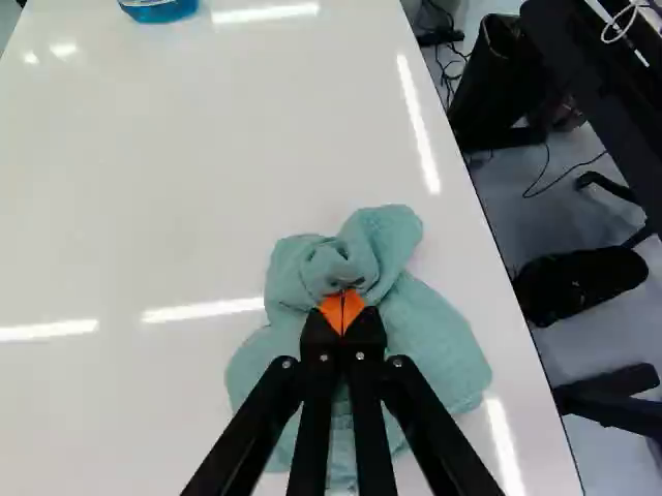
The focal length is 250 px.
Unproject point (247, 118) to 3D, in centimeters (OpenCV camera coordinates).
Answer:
(-10.6, -16.0, 28.1)

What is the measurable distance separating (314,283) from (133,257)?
191 millimetres

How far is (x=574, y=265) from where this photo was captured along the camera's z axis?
80.2cm

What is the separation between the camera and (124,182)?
25.4cm

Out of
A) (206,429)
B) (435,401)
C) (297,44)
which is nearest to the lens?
(435,401)

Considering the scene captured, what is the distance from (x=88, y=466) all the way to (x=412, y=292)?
0.932 ft

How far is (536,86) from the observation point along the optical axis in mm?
953

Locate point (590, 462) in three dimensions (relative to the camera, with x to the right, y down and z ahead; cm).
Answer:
(87.4, 71.8, 81.2)

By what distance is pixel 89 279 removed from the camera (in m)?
0.22

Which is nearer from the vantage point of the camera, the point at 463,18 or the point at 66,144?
the point at 66,144

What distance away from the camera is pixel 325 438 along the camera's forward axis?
0.09 meters

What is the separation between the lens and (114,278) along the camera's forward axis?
22.4cm

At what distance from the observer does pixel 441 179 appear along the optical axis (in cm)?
26.0

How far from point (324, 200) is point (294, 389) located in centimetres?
17.9

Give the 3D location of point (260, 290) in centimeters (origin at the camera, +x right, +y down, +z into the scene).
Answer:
(-7.3, 3.0, 22.3)

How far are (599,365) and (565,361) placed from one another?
0.14 meters

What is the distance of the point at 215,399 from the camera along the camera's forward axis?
0.643 ft

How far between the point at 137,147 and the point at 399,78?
0.32 meters

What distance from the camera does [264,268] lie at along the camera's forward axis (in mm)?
230

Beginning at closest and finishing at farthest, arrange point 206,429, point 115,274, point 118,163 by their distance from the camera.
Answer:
point 206,429, point 115,274, point 118,163

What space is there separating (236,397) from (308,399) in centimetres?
10.5

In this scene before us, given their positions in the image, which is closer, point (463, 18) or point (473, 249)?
point (473, 249)
